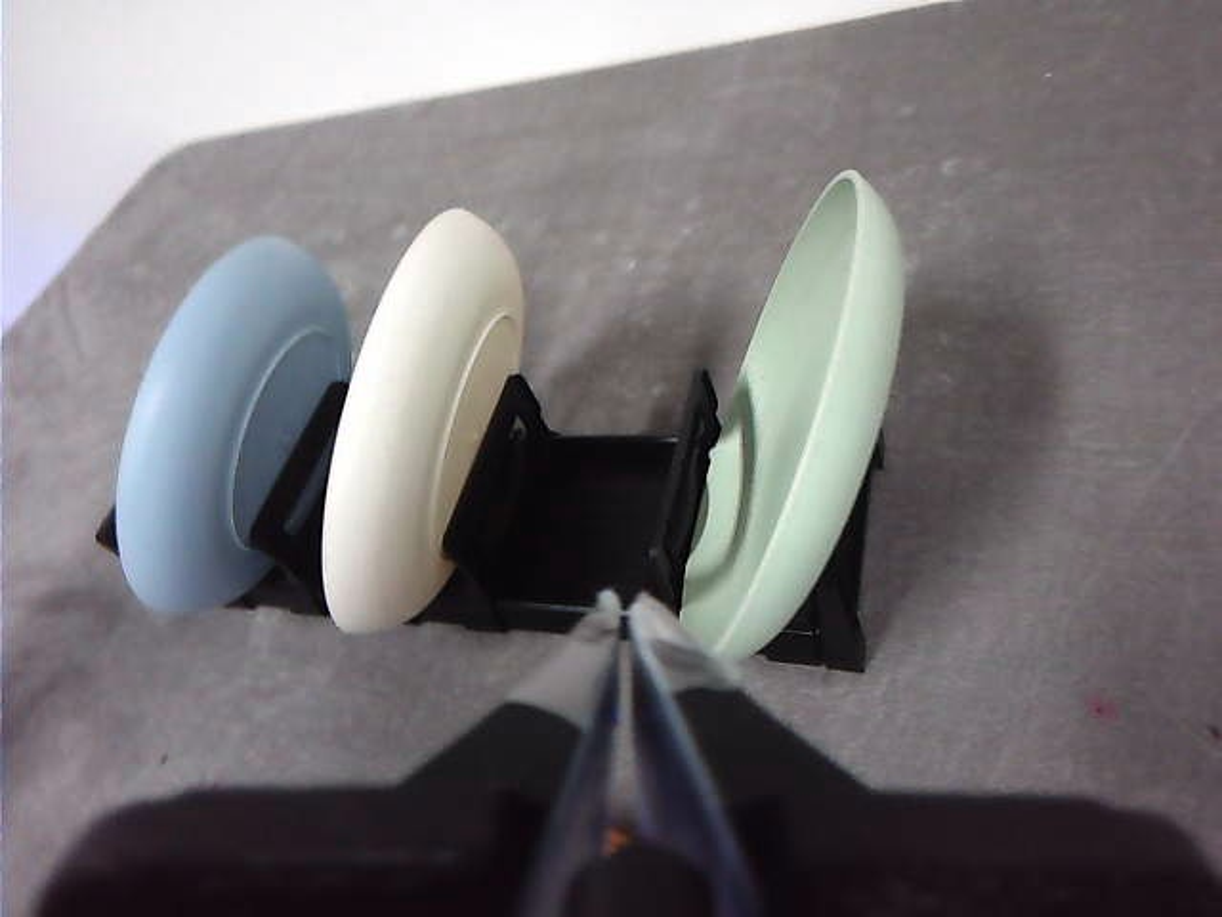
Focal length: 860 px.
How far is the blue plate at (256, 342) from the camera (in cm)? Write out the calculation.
Physical size ≈ 17.9 cm
Opposite edges: (151, 605), (299, 249)
Size in the image = sqrt((299 - 151)^2 + (605 - 249)^2) = 386 px
Depth = focal length * physical size / size in the image = 860 * 17.9 / 386 = 39.9 cm
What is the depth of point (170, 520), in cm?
36.7
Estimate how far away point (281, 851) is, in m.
0.05
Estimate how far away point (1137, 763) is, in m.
0.31
